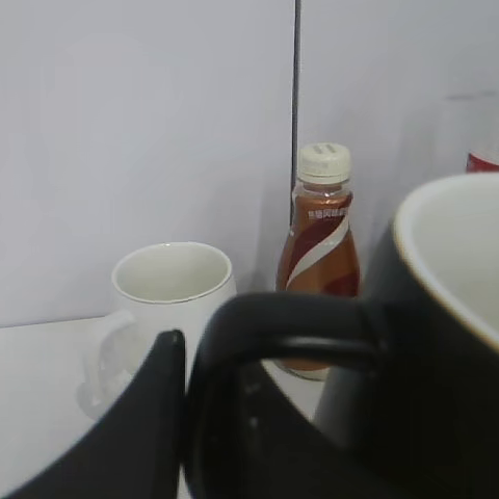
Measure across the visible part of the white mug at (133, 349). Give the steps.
True span: about 13.9 cm
Opposite edges: (94, 416), (197, 242)
Span in pixels = sqrt((197 - 94)^2 + (416 - 242)^2) = 202 px
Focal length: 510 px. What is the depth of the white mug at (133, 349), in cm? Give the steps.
Distance = focal length * true span / span in pixels = 510 * 13.9 / 202 = 35.1 cm
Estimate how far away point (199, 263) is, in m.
0.37
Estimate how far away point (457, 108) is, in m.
0.41
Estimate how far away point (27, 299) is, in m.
0.44
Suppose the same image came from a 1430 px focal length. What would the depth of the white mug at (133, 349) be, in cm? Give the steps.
Distance = focal length * true span / span in pixels = 1430 * 13.9 / 202 = 98.4 cm
